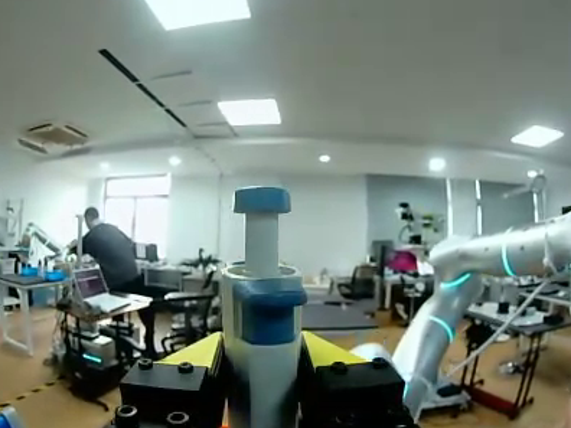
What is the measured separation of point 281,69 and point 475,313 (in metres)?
2.535

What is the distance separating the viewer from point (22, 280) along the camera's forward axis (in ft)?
7.177

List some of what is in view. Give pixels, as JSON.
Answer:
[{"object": "pipette", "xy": [260, 395]}]

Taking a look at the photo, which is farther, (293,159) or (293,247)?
(293,247)

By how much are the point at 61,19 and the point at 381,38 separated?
222.7cm

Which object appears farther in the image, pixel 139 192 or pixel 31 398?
pixel 139 192

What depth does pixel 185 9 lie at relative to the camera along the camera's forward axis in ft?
4.796

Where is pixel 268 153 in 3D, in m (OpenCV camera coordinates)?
(-0.234, -0.881, 4.401)

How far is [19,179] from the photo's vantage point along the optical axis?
11.645ft

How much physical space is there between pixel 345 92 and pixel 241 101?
1020 mm

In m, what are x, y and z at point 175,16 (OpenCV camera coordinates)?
(-0.649, -1.228, 1.512)

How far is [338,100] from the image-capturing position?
2.914 metres

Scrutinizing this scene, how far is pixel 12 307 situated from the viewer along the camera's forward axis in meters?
3.125

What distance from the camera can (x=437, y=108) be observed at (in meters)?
2.872

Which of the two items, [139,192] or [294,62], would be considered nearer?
[294,62]

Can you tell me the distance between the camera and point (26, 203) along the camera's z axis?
3700 millimetres

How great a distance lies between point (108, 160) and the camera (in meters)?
4.391

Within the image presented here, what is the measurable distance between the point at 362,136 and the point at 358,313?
2483 mm
